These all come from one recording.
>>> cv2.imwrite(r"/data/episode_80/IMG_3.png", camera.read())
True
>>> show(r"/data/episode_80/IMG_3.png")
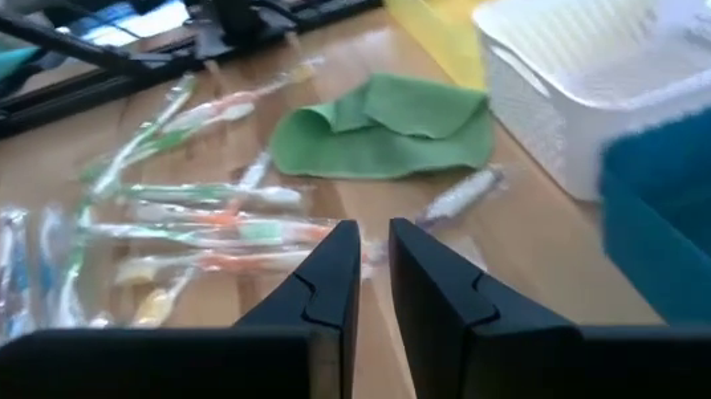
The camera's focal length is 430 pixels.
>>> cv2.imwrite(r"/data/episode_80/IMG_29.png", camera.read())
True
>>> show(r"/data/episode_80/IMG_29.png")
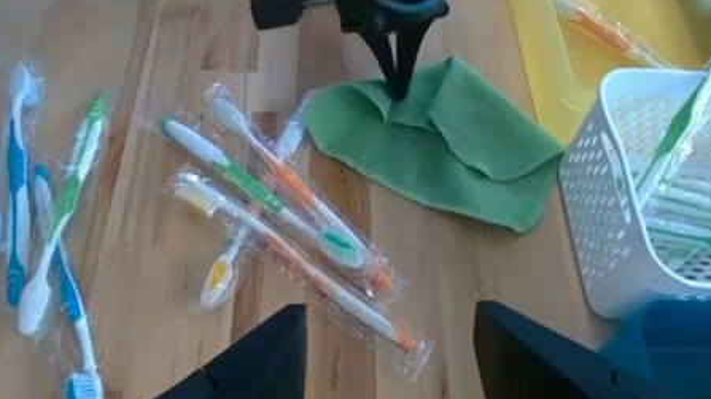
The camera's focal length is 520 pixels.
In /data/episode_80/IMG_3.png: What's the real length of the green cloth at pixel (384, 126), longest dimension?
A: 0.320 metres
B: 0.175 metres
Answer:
B: 0.175 metres
